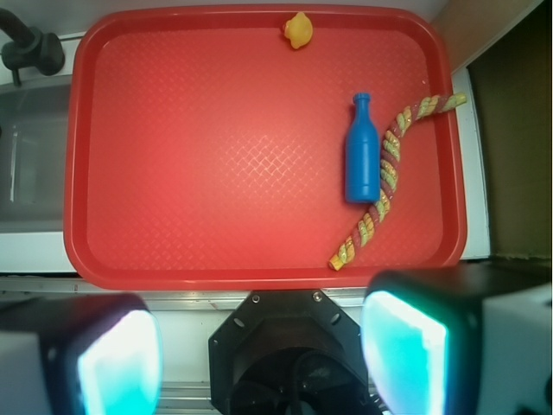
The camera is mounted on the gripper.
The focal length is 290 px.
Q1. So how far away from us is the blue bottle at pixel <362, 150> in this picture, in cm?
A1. 27

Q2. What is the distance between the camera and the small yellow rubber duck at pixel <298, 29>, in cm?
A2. 29

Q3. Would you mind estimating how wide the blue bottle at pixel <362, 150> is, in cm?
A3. 3

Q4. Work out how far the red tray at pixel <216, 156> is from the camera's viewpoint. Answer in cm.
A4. 29

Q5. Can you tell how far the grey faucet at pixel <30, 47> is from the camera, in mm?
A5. 269

